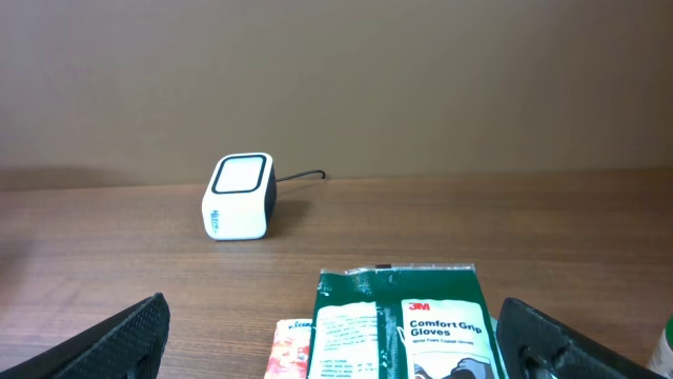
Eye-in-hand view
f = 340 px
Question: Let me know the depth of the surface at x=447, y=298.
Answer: Roughly 26.4 cm

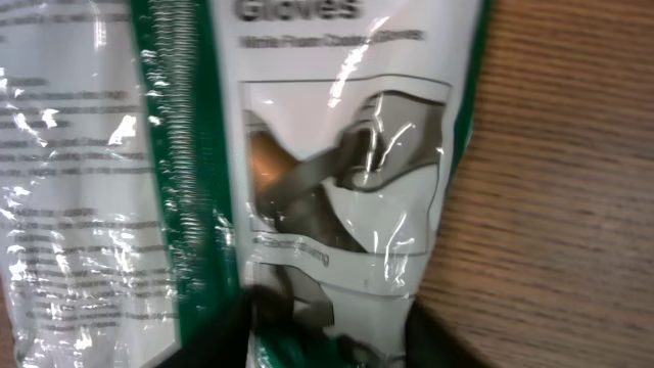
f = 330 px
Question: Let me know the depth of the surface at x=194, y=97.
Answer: Roughly 8.6 cm

